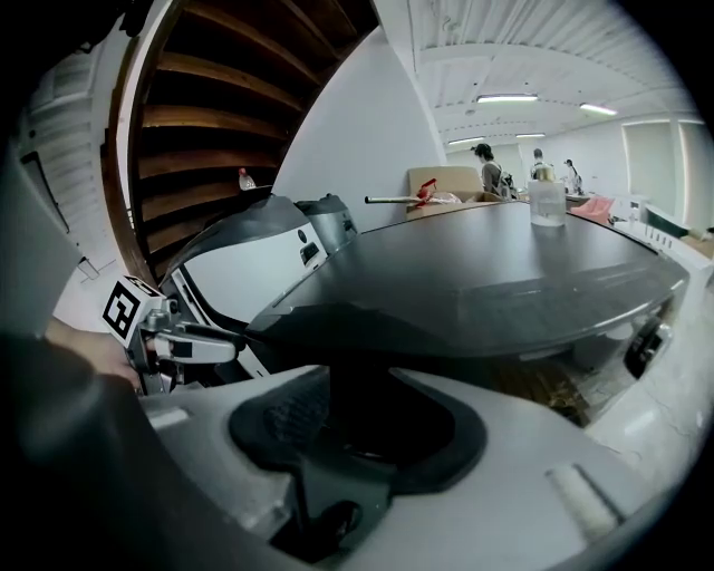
Query: Tell me the distance from the camera to the surface at (373, 184). Tell me briefly.
Result: Approximately 1.351m.
Query: How far does the surface at (427, 332) lie from the point of view of this shot? Tell me briefly.
Result: I'd estimate 0.113m.
Query: Is the surface at (310, 213) less than 2.3m away from where the picture was taken? Reply YES or NO.
Result: YES
Query: what depth is the surface at (388, 318) at
Tell me briefly.
Result: The camera is 0.133m from the surface at (388, 318).
Query: Camera-to-surface at (258, 157) range? Tell me briefly.
Result: Its depth is about 1.135m.
Query: i need the depth for the surface at (247, 154)
Tell me briefly.
Result: Roughly 1.031m.
Query: Guess how far the surface at (464, 368) is from the lens. Tell me briefly.
Result: Maybe 0.094m.
